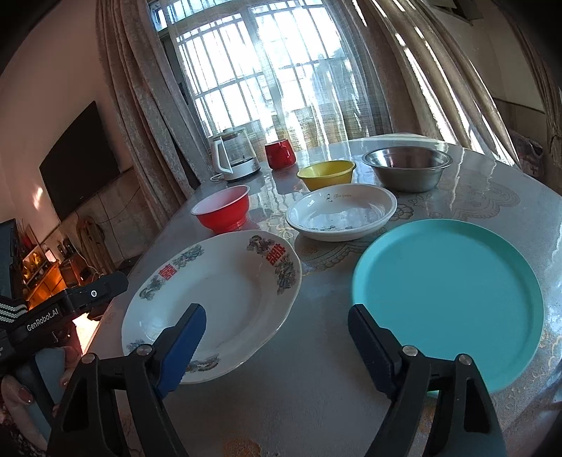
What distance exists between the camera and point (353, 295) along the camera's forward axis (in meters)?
0.165

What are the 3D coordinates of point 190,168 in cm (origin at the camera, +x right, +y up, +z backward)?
(-45.0, 40.1, -101.9)

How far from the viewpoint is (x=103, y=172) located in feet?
3.607

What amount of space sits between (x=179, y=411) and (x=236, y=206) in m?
0.293

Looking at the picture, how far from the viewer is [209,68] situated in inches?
41.02

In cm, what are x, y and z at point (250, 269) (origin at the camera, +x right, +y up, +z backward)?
(-2.8, -2.6, -22.9)

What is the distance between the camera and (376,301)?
0.161 m

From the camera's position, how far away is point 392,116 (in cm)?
85.7

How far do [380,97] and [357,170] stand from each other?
0.812 meters

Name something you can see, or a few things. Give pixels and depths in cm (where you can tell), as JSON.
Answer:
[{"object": "white dish", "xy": [342, 214], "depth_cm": 30.2}, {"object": "yellow bowl", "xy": [326, 174]}, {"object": "teal plate", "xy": [446, 299], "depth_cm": 13.5}, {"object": "steel bowl", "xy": [408, 165]}, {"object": "red bowl", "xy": [225, 209], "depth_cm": 33.1}, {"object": "red mug", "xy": [279, 155], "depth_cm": 61.5}]

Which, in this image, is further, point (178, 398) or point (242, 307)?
point (242, 307)

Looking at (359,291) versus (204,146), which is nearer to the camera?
(359,291)

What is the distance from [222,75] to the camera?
1.079 metres

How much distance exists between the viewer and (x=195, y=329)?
0.095 m

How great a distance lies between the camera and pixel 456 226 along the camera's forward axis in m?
0.187

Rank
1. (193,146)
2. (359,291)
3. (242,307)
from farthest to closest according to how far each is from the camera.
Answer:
(193,146), (242,307), (359,291)

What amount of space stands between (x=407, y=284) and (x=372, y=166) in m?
0.217

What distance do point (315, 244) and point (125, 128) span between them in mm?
1294
